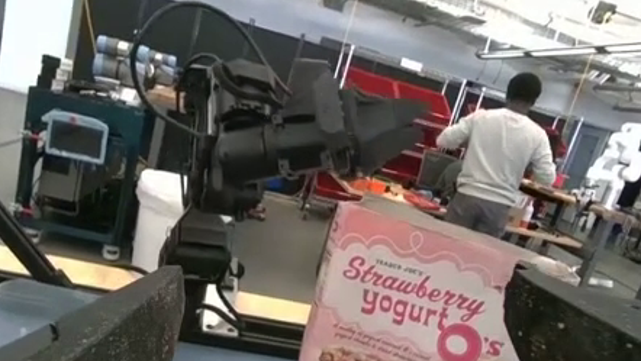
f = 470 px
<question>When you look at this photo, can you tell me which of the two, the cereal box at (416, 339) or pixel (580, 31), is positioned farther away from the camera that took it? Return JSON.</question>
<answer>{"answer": "pixel (580, 31)"}</answer>
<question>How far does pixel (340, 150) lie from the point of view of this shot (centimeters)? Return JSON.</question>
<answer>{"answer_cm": 40.1}</answer>
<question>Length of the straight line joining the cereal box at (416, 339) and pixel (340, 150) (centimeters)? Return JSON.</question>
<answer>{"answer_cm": 18.9}</answer>
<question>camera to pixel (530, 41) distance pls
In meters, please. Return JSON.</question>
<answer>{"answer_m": 4.919}</answer>
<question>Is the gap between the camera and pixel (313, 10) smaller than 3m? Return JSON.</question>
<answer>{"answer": false}</answer>
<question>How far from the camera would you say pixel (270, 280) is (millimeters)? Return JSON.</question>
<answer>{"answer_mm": 2706}</answer>
